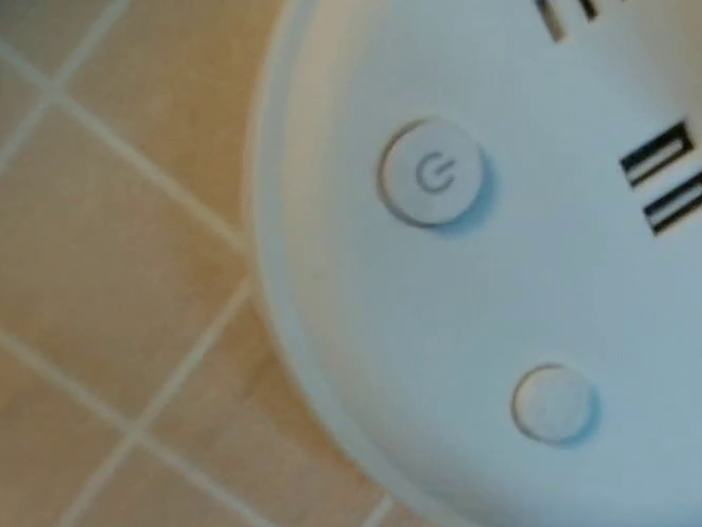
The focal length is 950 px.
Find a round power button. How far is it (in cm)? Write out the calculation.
Pixel: (434, 161)
Endpoints: (402, 219), (462, 130)
Apparent size = sqrt((462 - 402)**2 + (219 - 130)**2) = 107 px
Physical size ~ 1.7 cm
Depth = focal length * physical size / apparent size = 950 * 1.7 / 107 = 15.1 cm
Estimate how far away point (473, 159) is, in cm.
15.1
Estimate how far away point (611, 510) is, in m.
0.164
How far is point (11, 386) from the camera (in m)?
0.174
